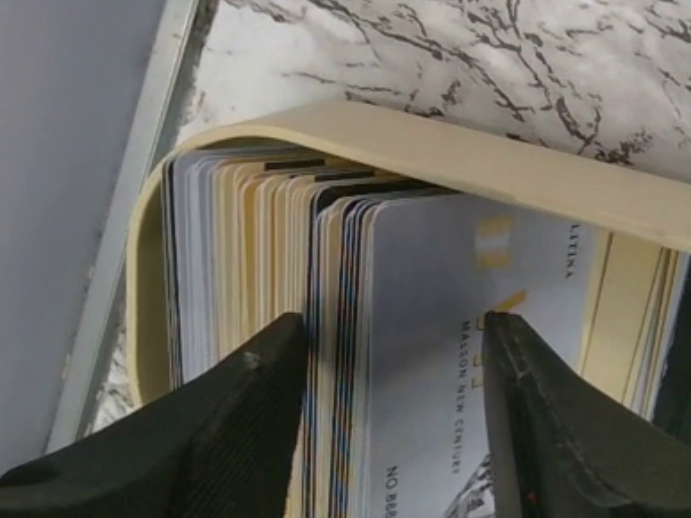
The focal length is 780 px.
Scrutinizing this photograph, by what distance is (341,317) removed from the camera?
0.487ft

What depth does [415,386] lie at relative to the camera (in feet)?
0.512

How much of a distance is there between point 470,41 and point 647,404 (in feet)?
0.294

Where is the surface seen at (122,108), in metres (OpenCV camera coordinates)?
(-0.068, -0.047, 0.247)

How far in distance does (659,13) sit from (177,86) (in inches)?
5.16

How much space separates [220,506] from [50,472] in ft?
0.057

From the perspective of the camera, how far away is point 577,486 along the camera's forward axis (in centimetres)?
6.5

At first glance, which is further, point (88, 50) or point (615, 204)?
point (88, 50)

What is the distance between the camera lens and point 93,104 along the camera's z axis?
23.9 cm

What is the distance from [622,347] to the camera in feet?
0.541

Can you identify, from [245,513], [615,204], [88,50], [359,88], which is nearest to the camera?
[245,513]

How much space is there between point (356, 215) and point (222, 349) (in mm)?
45

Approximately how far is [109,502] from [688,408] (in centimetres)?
13.7

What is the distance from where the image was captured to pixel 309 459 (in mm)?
165

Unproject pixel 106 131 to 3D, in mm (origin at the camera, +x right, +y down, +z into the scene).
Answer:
(-73, -40, 249)

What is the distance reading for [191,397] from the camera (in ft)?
0.335

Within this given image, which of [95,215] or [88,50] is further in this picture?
[95,215]

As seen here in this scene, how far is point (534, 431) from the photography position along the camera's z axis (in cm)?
8.8

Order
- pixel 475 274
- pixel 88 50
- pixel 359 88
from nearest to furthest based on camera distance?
pixel 475 274 < pixel 359 88 < pixel 88 50

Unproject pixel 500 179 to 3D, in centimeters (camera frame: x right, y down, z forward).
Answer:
(2.8, -1.4, 13.6)

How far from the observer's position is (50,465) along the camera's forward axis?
0.081 metres

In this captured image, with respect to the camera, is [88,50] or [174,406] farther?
[88,50]
